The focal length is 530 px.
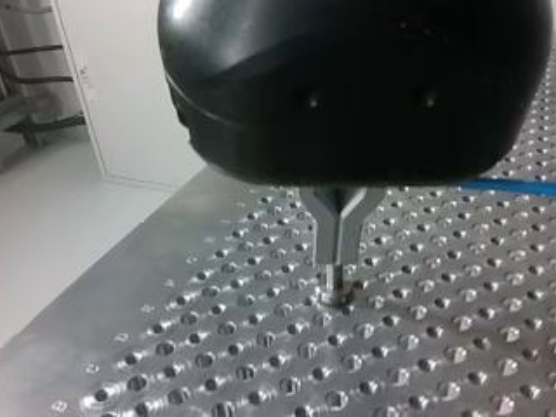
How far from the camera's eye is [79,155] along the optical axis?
6.432 ft

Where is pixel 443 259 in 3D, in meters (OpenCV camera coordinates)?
(0.088, 0.027, 0.276)

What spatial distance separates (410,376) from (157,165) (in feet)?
5.051

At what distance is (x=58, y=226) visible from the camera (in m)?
1.581

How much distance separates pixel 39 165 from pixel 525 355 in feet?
6.443

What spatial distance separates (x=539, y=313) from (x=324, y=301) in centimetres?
9.9

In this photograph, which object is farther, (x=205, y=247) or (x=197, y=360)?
(x=205, y=247)

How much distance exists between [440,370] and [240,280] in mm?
108

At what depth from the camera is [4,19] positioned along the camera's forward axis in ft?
5.839

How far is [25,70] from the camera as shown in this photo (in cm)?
190.6

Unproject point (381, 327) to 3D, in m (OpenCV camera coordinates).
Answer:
(0.047, 0.054, 0.238)

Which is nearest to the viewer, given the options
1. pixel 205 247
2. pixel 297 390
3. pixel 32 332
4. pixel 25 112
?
pixel 297 390

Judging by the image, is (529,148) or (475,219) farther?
(529,148)

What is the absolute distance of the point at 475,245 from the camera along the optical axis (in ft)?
0.939

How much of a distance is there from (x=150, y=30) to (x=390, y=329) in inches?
52.90

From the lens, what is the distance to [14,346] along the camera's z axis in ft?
0.797

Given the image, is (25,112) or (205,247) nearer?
(205,247)

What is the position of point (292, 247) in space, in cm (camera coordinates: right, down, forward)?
(0.8, 2.2, 29.3)

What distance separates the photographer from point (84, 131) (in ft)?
7.011

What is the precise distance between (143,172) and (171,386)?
1560 millimetres

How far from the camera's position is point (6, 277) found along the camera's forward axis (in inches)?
55.36

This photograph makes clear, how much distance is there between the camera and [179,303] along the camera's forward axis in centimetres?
26.2

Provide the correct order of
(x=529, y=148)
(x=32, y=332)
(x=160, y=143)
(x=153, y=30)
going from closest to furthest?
(x=32, y=332) → (x=529, y=148) → (x=153, y=30) → (x=160, y=143)
